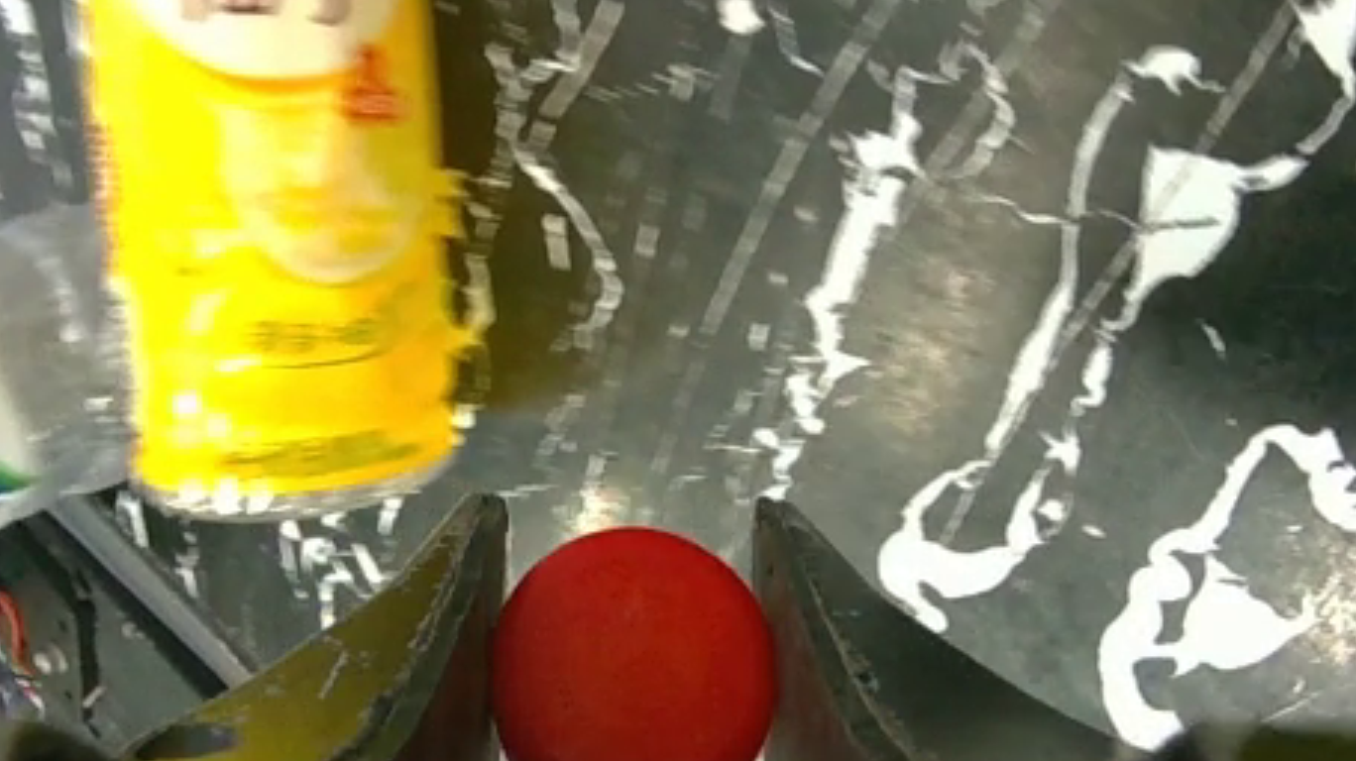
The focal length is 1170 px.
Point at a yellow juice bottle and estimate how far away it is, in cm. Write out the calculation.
Location: (263, 81)
Edge pixels: (91, 95), (428, 55)
Apparent span = √((428 - 91)² + (95 - 55)²) = 339 px
True span ≈ 6.4 cm
Distance from the camera = focal length · true span / apparent span = 1170 · 6.4 / 339 = 22.1 cm
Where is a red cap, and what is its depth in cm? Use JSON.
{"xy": [631, 655], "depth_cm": 12.0}
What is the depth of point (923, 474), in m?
0.200
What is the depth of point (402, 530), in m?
0.312
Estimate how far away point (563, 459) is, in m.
0.260
